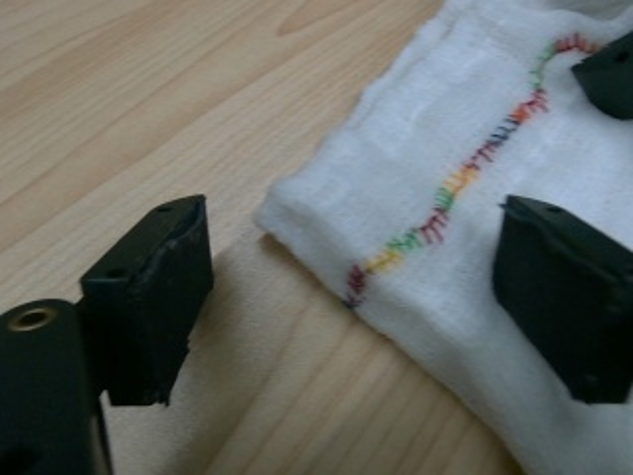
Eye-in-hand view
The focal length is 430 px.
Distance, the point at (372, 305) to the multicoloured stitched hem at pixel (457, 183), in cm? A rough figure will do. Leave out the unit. 3
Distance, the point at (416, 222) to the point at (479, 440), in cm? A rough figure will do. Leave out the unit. 5
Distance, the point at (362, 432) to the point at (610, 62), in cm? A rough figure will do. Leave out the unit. 10
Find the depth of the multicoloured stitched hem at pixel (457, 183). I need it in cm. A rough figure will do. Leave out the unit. 9
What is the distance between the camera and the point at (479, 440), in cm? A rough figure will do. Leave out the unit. 9
